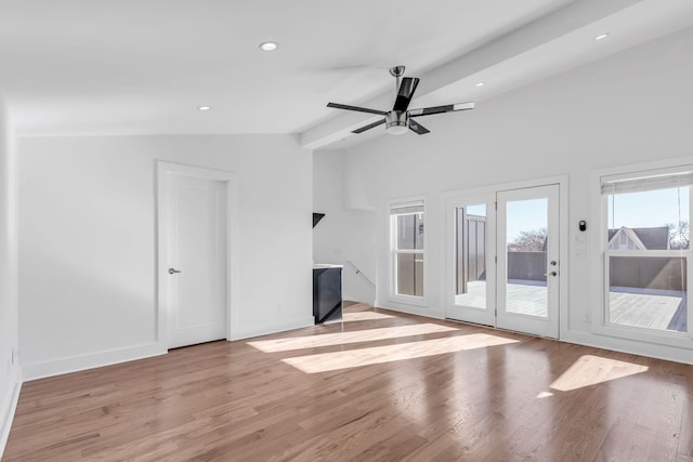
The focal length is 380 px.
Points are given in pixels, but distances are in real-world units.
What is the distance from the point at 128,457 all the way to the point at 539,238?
5115 millimetres

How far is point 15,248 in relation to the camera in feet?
11.0

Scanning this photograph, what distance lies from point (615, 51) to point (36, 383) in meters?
6.97

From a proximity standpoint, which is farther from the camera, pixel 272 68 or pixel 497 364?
pixel 497 364

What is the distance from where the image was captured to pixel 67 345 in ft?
12.1

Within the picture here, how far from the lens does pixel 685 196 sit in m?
4.04

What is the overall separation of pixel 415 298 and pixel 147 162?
4768 millimetres

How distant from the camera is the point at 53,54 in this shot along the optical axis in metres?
2.05

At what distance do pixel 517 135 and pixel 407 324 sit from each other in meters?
3.22

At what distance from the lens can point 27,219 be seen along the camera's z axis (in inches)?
138

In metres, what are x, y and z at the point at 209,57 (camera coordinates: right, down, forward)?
(-0.93, -1.18, 2.56)

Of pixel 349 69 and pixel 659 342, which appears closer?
pixel 349 69

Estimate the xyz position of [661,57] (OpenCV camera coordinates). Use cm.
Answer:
(344, -189, 412)

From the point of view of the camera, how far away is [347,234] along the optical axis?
27.7 feet

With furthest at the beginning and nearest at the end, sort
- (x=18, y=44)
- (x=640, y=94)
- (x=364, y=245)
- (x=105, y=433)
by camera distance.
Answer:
(x=364, y=245), (x=640, y=94), (x=105, y=433), (x=18, y=44)

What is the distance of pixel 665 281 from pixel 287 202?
4.73 metres

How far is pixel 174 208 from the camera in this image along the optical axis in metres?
4.54

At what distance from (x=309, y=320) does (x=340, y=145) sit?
13.0ft

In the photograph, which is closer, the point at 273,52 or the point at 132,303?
the point at 273,52

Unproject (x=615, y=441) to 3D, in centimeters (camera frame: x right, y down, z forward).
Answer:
(172, 135, 241)

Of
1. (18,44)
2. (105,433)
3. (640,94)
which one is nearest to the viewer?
(18,44)

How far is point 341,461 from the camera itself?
2.21 meters

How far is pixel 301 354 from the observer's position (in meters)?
4.34
